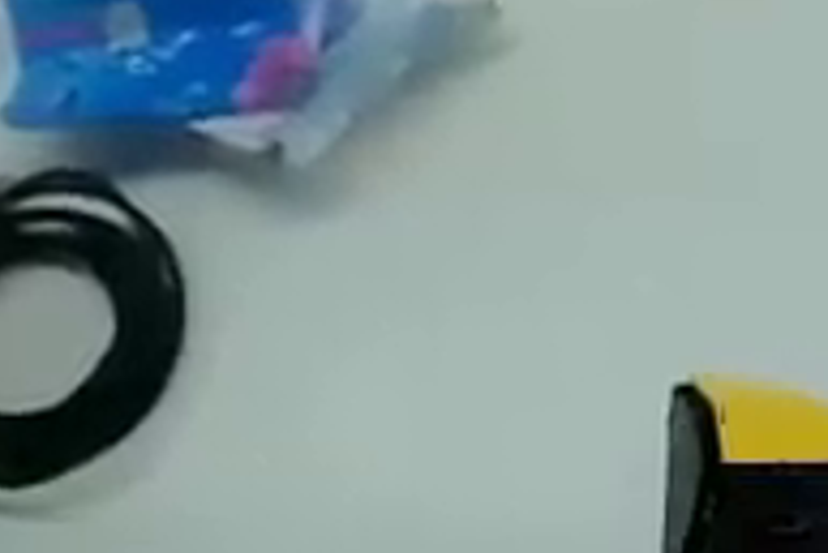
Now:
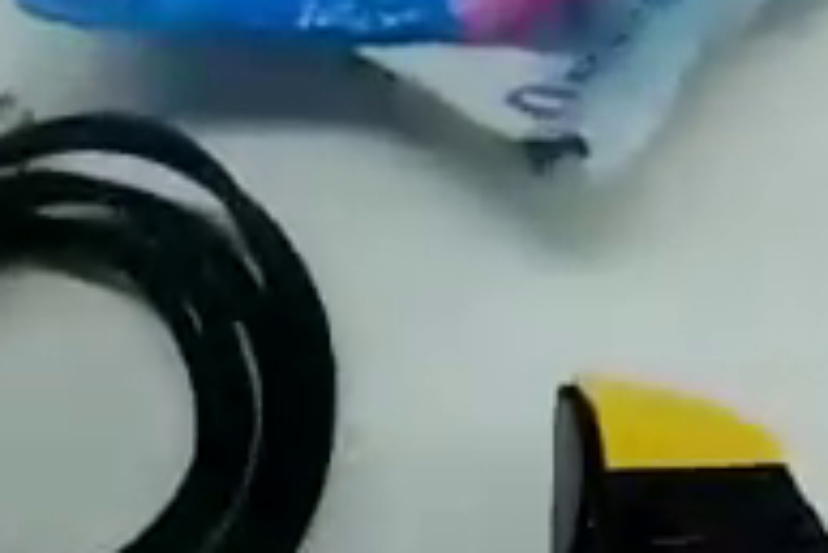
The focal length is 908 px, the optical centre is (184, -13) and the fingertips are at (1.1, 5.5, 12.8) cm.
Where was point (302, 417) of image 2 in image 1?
[165, 315]
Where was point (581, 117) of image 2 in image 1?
[283, 136]
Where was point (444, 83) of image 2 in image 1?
[226, 133]
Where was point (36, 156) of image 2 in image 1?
[20, 199]
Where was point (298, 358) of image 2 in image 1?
[164, 288]
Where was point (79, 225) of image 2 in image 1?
[46, 234]
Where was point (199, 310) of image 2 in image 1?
[116, 272]
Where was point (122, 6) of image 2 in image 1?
[58, 115]
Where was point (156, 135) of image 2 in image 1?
[85, 179]
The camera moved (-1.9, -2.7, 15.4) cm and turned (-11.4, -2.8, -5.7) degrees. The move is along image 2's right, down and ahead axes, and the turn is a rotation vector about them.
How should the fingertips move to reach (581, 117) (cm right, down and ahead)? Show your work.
Same point in image 1: (283, 136)
Lens distortion: too large to triangulate
Estimated depth ≈ 13.3 cm
Right of the camera ≈ 6.3 cm
Down from the camera ≈ 2.1 cm
From the fingertips = (right, down, depth) - fingertips = (6.3, 2.1, 13.3) - (1.1, 5.5, 12.8) = (5.2, -3.4, 0.5) cm
Is that point where the fingertips would close? no
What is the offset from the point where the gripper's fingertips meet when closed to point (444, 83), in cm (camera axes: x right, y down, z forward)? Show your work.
Same point in image 1: (226, 133)
Lens distortion: small
Without the rotation = (226, 133) rotated by (11.4, 2.8, 5.7) degrees = (264, -43)
Parallax in x = 264 - 444 = -180 px
Pixels from centre = 264 - 184 = 80 px
Depth = (focal length * move right - pixels from centre * move ahead) / parallax = (908 * (-1.9) - 80 * 15.4) / (-180) = (-1725.2 - 1232) / (-180) = -2957.2 / (-180) = 16.4 cm
Right of the camera = (x - centre x) * depth / focal length = (444 - 184) * 16.4 / 908 = 4.7 cm
Down from the camera = (y - centre y) * depth / focal length = (83 - (-13)) * 16.4 / 908 = 1.7 cm
From the fingertips = (right, down, depth) - fingertips = (4.7, 1.7, 16.4) - (1.1, 5.5, 12.8) = (3.6, -3.8, 3.6) cm
Is that point where the fingertips would close? no
